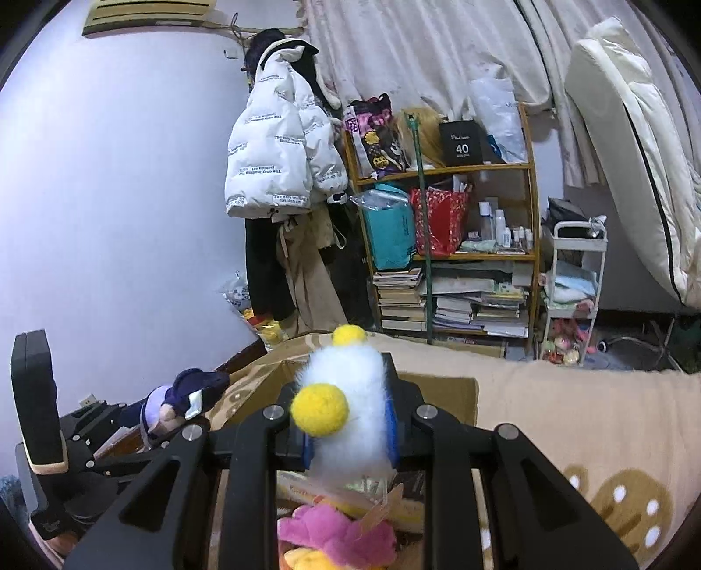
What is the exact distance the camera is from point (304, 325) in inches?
49.12

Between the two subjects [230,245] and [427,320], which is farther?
[230,245]

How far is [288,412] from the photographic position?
0.263ft

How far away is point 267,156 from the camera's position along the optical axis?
765mm

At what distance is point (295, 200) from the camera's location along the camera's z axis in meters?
0.83

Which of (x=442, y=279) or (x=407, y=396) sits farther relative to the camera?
(x=442, y=279)

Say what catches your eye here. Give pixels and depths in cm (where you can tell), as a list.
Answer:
- white fluffy toy [345,416]: 8.1 cm
- pink plush [337,537]

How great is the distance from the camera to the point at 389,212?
3.102 feet

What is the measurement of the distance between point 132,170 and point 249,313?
0.85 metres

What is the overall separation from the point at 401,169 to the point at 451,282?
19.30 inches

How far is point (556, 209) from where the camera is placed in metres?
0.62

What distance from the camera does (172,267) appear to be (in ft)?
3.24

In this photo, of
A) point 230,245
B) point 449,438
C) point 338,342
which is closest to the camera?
point 449,438

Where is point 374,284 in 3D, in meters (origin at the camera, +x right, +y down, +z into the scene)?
(0.104, -0.027, 1.145)

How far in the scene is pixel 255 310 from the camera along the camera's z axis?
1.16 metres

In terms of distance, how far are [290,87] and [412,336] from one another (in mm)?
1177

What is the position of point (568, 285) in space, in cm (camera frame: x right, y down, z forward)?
(72.0, -1.7, 67.8)

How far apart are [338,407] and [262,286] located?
3.561ft
